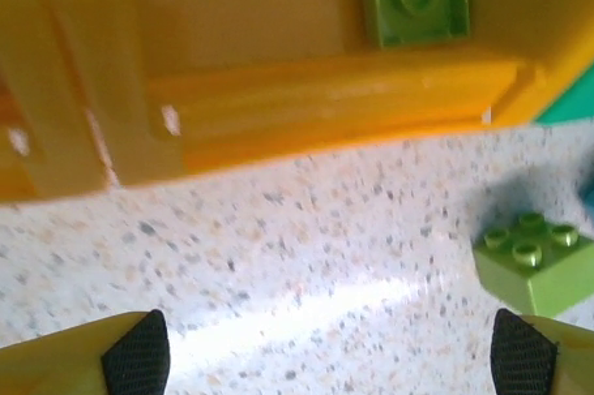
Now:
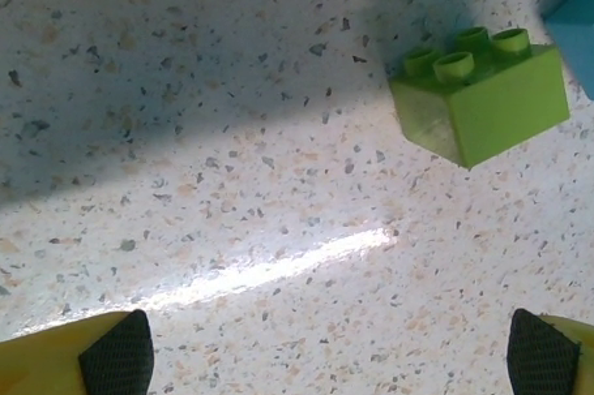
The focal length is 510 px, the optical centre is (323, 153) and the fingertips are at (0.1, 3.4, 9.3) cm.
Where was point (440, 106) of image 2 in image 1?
[518, 282]
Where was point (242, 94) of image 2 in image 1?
[374, 266]
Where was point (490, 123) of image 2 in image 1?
[553, 294]
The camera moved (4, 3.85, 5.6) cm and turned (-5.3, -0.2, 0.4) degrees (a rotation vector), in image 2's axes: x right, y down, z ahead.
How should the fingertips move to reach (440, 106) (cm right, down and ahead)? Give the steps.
In image 1: (518, 282)
Lens distortion: small
Corrected for the turn = (518, 282) rotated by (5.3, 0.2, -0.4) degrees = (517, 232)
Shift in y = 232 - 106 = 126 px
Pixels from centre = 232 - 153 = 79 px
Depth = (focal length · move down - pixels from centre · move ahead) / shift = (510 · 3.85 - 79 · 5.6) / 126 = (1963.5 - 442.4) / 126 = 1521.1 / 126 = 12.1 cm
Right of the camera = (x - centre x) · depth / focal length = (440 - 323) · 12.1 / 510 = 2.8 cm
Down from the camera = (y - centre y) · depth / focal length = (106 - 153) · 12.1 / 510 = -1.1 cm
From the fingertips = (right, down, depth) - fingertips = (2.8, -1.1, 12.1) - (0.1, 3.4, 9.3) = (2.7, -4.5, 2.8) cm
If I closed now, would that point be between the fingertips? no
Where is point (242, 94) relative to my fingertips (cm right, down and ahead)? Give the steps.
In image 1: (374, 266)
Lens distortion: small
Corrected for the turn = (374, 266) rotated by (5.3, 0.2, -0.4) degrees = (376, 217)
Shift in x = 376 - 242 = 134 px
Pixels from centre = 376 - 323 = 53 px
Depth = (focal length · move right - pixels from centre · move ahead) / shift = (510 · 4 - 53 · 5.6) / 134 = (2040 - 296.8) / 134 = 1743.2 / 134 = 13.0 cm
Right of the camera = (x - centre x) · depth / focal length = (242 - 323) · 13.0 / 510 = -2.1 cm
Down from the camera = (y - centre y) · depth / focal length = (94 - 153) · 13.0 / 510 = -1.5 cm
From the fingertips = (right, down, depth) - fingertips = (-2.1, -1.5, 13.0) - (0.1, 3.4, 9.3) = (-2.2, -4.9, 3.7) cm
If I closed now, would that point be between the fingertips? no
